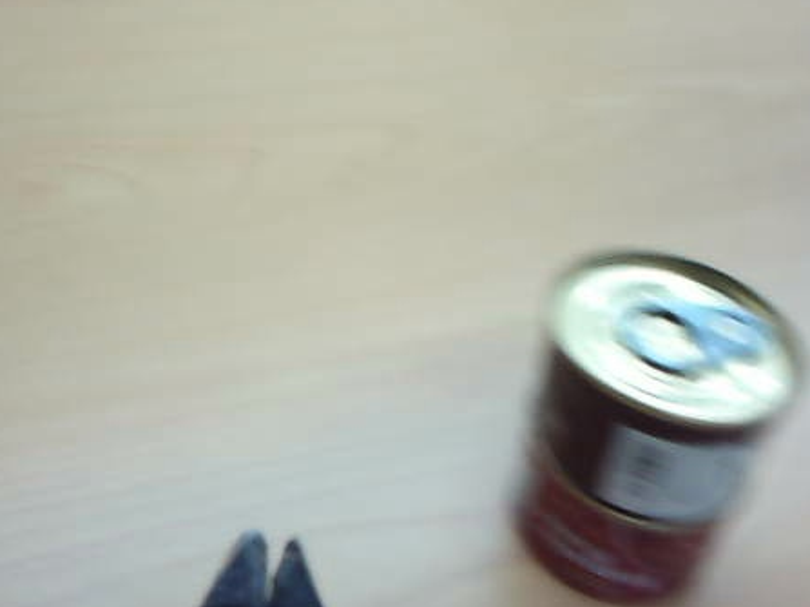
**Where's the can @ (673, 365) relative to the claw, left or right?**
right

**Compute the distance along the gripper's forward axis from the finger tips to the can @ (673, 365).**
~8.3 centimeters

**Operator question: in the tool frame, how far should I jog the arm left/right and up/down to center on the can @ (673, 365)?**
right 8.0 centimeters, down 3.4 centimeters

